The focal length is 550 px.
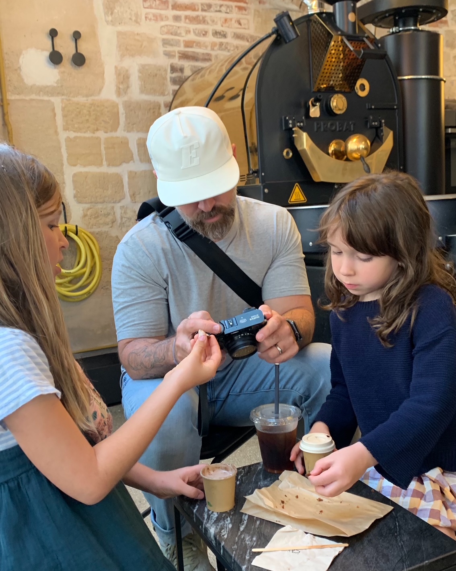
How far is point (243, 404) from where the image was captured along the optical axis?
169cm

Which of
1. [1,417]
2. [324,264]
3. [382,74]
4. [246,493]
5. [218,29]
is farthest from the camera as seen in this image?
[218,29]

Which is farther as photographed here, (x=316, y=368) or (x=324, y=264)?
(x=324, y=264)

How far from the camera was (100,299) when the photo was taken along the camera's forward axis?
3.25m

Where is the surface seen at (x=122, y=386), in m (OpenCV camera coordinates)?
(-0.34, 0.32, 1.76)

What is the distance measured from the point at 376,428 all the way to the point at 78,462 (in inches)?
23.5

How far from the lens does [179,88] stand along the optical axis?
3.32 meters

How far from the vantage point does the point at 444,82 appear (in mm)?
3066

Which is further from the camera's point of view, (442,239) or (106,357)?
(106,357)

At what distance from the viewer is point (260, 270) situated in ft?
5.99

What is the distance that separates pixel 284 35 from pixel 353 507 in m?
2.11

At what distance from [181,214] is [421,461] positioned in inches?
39.1

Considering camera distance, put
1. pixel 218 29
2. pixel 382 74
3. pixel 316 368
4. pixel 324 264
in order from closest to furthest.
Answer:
pixel 316 368
pixel 324 264
pixel 382 74
pixel 218 29

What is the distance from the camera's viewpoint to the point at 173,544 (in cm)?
148

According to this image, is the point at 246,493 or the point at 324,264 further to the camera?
the point at 324,264

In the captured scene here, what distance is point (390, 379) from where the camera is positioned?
1.30m

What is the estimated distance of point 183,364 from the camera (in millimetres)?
1113

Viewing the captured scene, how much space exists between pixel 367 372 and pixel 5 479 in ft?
2.72

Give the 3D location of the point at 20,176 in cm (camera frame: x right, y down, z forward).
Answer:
(-38, -20, 102)

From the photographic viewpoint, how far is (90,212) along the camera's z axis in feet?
10.5

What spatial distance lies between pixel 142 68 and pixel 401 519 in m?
2.92

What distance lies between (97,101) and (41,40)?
410mm

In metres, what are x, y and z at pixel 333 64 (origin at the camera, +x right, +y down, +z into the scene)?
(0.49, -1.03, 2.59)
